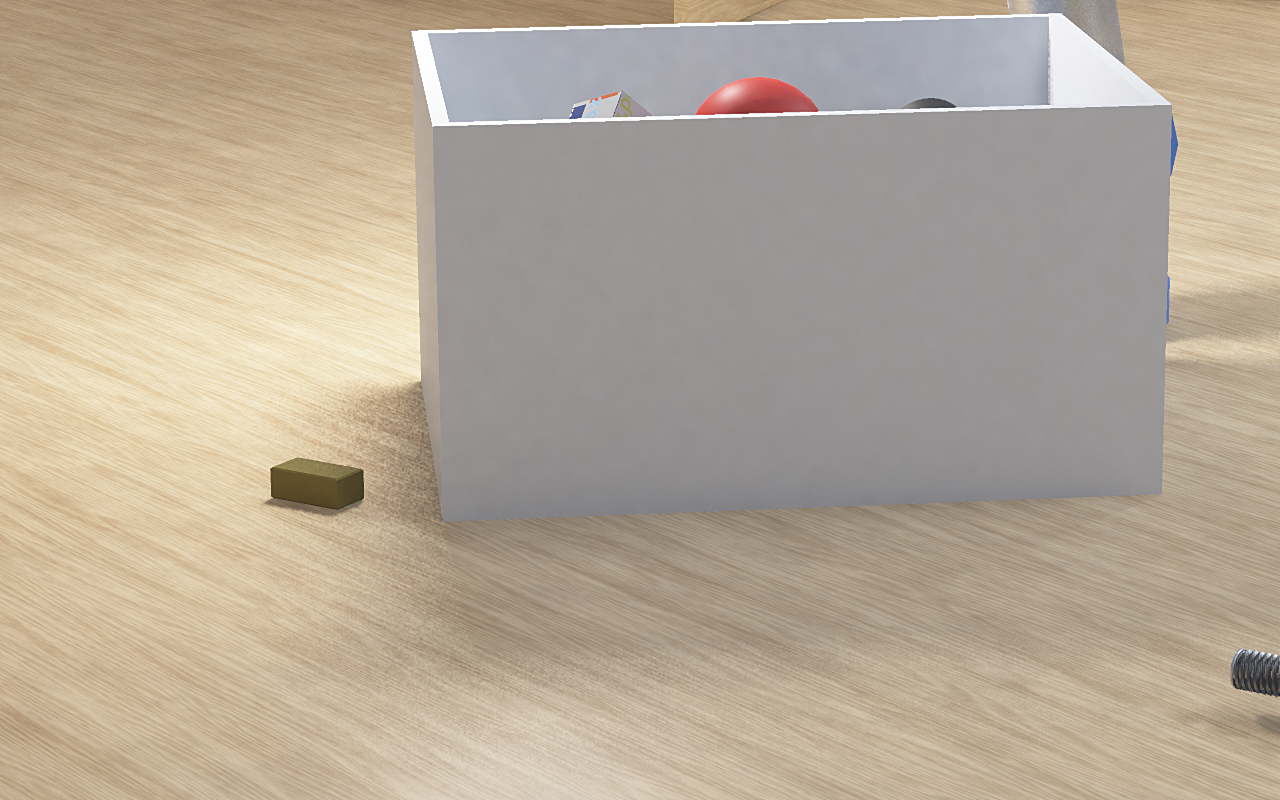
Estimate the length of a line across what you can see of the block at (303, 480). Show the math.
Physical size ≈ 5.4 cm
Edge pixels: (270, 474), (363, 491)
Size in pixels = √((363 - 270)² + (491 - 474)²) = 95 px
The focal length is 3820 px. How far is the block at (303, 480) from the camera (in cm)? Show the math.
Depth = focal length × physical size / size in pixels = 3820 × 5.4 / 95 = 217.1 cm
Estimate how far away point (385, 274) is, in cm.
265.7
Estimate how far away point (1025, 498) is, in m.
2.120
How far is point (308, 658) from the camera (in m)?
1.875
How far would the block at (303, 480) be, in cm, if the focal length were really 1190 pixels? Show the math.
Depth = focal length × physical size / size in pixels = 1190 × 5.4 / 95 = 67.6 cm
